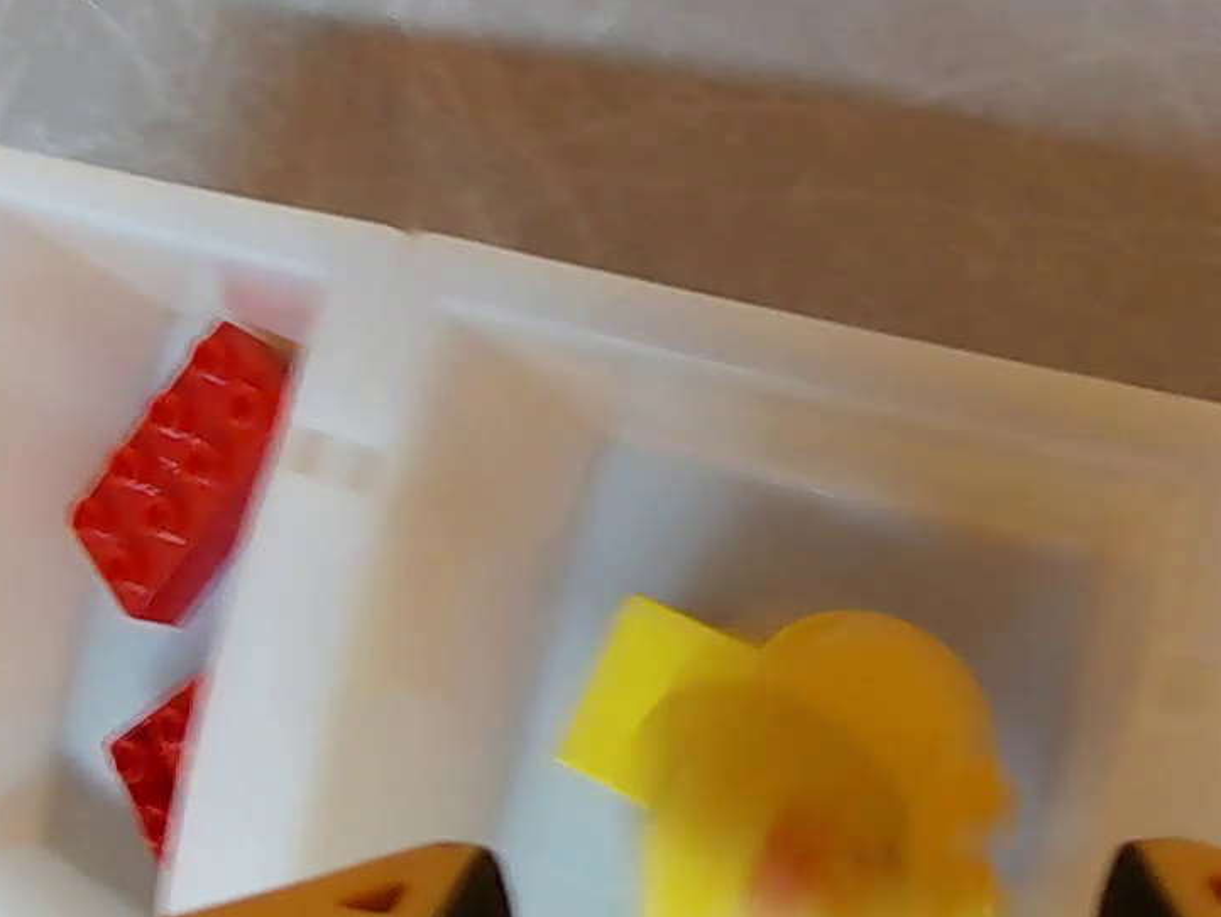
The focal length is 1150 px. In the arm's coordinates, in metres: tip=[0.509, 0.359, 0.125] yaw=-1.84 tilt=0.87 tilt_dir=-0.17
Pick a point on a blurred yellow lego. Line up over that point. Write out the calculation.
Blurred yellow lego: pixel (815, 828)
Spot straight below the gripper: (837, 832)
Offset right in the image ≈ -0.002 m
Offset up in the image ≈ 0.000 m
Image right, in the arm's axes = (cos(yaw), sin(yaw)) = (cos(-1.84), sin(-1.84)) = (-0.266, -0.964)
Image up, in the arm's axes = (-sin(yaw), cos(yaw)) = (0.964, -0.266)
Move = offset right × image right + offset up × image up = -0.002 × (-0.266, -0.964) + 0.000 × (0.964, -0.266) = (0.001, 0.002) m
New position = tip + move = (0.509, 0.359) + (0.001, 0.002) = (0.510, 0.361) m
Length of the move = √(0.001² + 0.002²) = 0.002 m
Lined up already (within 0.02 m)? 0.002 < 0.02, so yes
